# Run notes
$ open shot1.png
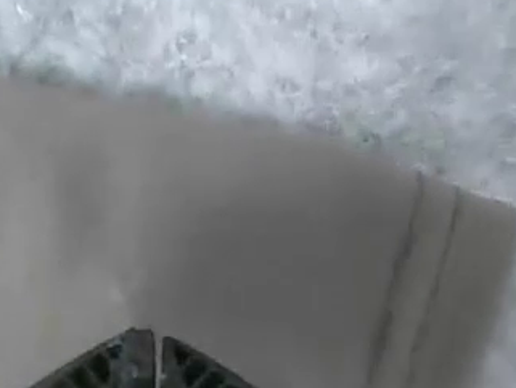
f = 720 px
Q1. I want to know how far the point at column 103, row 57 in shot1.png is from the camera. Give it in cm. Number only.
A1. 13.5

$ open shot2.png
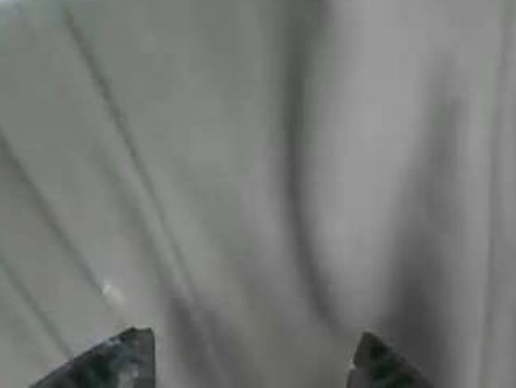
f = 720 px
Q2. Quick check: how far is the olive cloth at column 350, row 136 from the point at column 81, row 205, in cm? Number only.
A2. 5.2

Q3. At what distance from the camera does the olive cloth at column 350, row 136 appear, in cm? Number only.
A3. 13.4

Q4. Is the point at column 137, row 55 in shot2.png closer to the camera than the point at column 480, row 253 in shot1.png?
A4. yes

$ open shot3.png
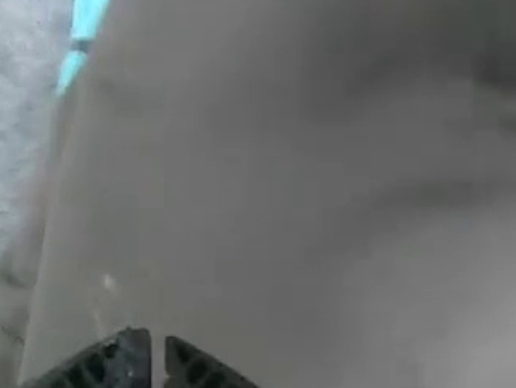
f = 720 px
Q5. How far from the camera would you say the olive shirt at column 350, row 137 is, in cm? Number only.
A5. 19.0

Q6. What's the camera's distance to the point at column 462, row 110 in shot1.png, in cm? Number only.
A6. 14.5

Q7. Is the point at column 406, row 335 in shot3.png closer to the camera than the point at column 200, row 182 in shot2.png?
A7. no

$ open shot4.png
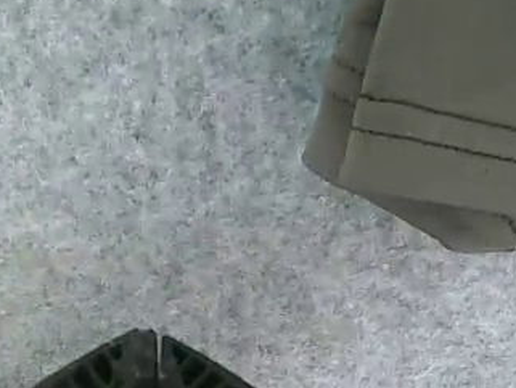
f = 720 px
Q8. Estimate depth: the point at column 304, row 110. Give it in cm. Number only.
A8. 20.3

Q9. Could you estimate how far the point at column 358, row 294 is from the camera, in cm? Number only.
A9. 22.7

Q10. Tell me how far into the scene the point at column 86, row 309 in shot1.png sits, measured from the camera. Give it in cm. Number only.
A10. 13.3

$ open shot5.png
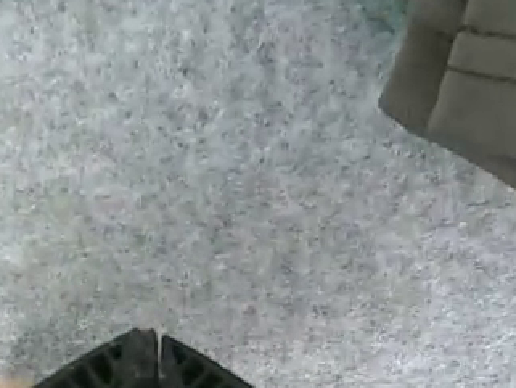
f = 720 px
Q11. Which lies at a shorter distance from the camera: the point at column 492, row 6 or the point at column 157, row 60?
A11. point at column 492, row 6

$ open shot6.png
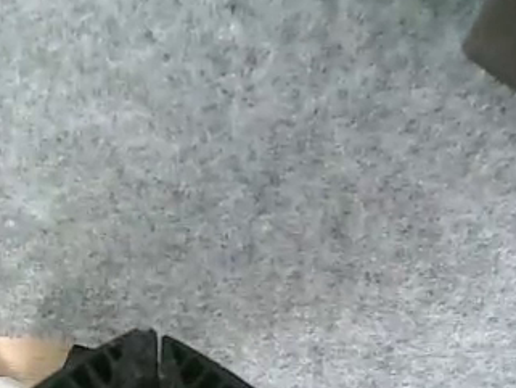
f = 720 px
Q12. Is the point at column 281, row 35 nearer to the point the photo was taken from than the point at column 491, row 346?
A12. yes

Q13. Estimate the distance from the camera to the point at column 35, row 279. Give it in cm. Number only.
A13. 20.6

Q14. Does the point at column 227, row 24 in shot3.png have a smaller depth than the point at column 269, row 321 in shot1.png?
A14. no

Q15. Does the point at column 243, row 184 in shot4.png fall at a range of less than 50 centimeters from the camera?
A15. yes

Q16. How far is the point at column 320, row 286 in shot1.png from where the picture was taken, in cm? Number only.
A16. 13.7

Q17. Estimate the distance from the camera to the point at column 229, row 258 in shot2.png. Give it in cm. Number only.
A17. 14.3

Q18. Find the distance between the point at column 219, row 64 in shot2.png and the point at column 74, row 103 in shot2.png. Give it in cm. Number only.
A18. 2.7

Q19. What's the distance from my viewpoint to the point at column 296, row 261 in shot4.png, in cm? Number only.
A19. 22.2

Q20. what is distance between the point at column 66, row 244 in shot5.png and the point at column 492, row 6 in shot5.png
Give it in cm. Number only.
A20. 13.2

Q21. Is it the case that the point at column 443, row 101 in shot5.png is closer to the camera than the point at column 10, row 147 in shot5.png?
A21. yes

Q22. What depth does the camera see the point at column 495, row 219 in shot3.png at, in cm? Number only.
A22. 19.9

